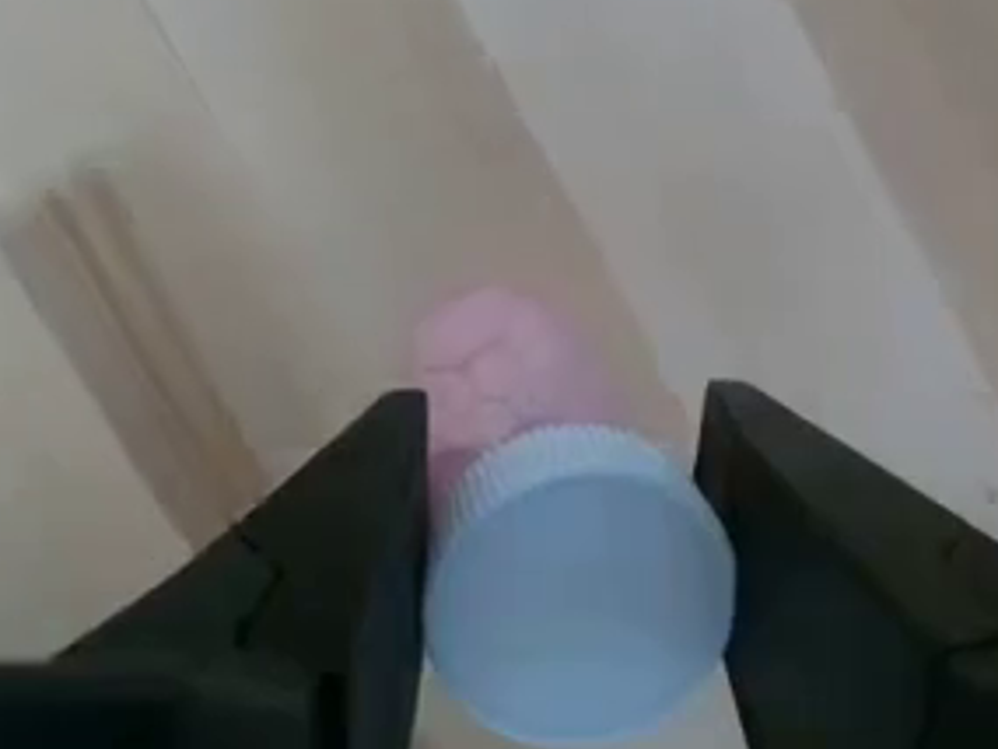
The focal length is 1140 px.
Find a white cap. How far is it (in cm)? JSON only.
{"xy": [586, 572], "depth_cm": 9.8}
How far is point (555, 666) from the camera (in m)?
0.10
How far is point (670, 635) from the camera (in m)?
0.10
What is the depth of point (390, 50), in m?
0.18
